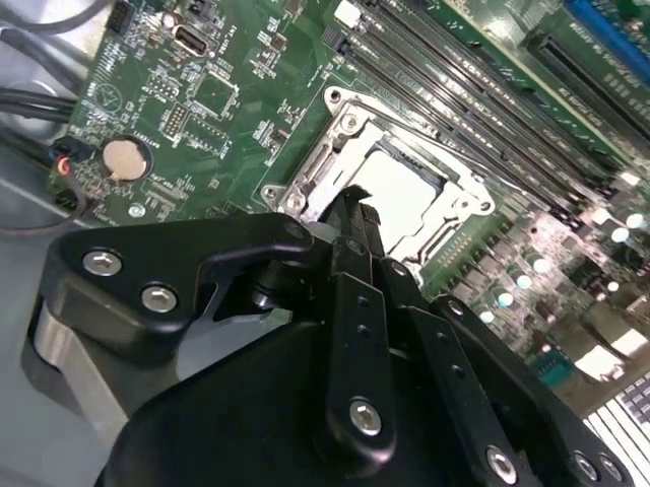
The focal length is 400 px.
The depth of the spot at (x=84, y=219) is 0.21 m.
The spot at (x=354, y=322) is at a depth of 0.09 m.
The camera's distance to the spot at (x=388, y=182) comes out to 0.19 m.
The distance from the camera to the spot at (x=242, y=133) is 0.19 m.
